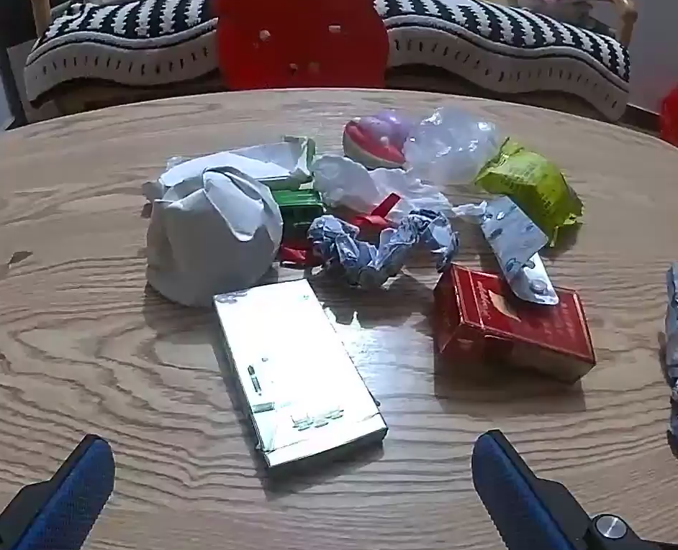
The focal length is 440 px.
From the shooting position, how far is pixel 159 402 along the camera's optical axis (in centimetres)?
19.9

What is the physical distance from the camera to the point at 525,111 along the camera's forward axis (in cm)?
51.2

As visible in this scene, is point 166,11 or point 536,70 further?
point 536,70

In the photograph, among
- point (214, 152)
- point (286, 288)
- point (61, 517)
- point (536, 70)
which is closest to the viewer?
point (61, 517)

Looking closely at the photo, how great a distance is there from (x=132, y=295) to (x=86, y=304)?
31 mm

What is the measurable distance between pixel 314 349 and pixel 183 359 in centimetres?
7.0

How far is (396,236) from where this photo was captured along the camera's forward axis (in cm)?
24.6

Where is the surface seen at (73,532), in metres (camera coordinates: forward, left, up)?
(0.071, 0.056, -0.055)

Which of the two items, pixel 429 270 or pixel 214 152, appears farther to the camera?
pixel 214 152

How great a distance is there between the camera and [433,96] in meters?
0.504

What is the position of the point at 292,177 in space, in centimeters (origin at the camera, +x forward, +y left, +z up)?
(29.2, 3.0, 6.5)

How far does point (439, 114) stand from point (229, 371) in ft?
0.746

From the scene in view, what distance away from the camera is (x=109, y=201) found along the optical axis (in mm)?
319

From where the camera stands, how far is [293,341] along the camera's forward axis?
0.216 meters

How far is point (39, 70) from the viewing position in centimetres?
84.7

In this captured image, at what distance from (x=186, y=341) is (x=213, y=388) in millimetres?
34

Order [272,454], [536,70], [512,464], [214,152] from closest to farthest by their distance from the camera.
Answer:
[512,464] → [272,454] → [214,152] → [536,70]

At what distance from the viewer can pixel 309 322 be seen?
227mm

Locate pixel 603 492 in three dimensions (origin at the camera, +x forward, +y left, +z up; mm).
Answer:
(177, -139, -106)

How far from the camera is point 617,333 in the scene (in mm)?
254

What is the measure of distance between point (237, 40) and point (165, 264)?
0.574 meters

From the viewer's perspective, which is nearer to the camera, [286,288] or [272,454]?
[272,454]

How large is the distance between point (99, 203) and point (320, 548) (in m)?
0.300
